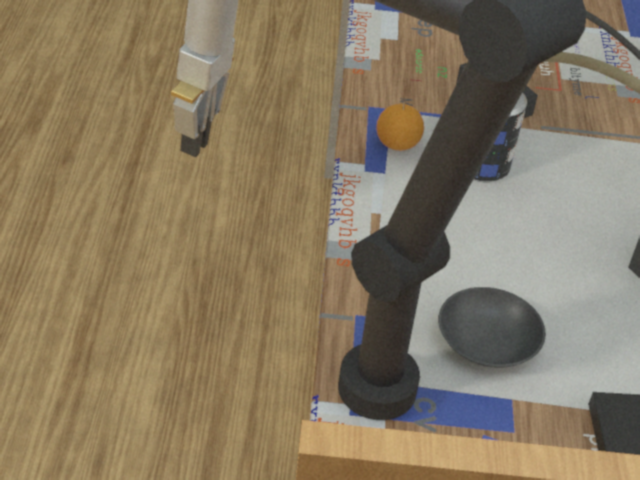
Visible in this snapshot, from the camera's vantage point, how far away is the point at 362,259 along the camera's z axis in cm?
100.9

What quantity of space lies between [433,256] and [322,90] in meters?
1.881

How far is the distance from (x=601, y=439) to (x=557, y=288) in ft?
0.739

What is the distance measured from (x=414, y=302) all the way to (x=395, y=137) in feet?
1.365

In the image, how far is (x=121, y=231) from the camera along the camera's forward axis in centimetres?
240.3

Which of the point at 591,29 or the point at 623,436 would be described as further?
the point at 591,29

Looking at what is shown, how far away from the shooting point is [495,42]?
2.550 ft

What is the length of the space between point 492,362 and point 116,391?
1.071 meters

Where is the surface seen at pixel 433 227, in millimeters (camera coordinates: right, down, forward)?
(95, -11, 948)

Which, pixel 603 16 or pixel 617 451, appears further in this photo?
pixel 603 16

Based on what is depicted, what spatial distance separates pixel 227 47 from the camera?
110.5 centimetres

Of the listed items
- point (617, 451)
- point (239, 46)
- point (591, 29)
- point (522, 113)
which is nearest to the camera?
point (617, 451)

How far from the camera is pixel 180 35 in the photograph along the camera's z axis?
2973 millimetres

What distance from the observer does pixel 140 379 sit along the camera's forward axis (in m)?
2.111

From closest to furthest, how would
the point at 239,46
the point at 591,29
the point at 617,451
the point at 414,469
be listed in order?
the point at 414,469 → the point at 617,451 → the point at 591,29 → the point at 239,46

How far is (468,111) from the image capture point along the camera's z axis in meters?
0.841

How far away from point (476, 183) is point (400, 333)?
403 millimetres

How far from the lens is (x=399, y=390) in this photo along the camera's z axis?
1.108 m

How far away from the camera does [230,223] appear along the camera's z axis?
2449 millimetres

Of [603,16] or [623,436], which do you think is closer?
[623,436]

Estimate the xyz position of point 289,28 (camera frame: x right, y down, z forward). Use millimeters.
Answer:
(-82, -570, 3039)

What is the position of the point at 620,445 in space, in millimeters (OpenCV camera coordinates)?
(292, 200, 1097)

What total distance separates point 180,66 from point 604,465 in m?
0.688
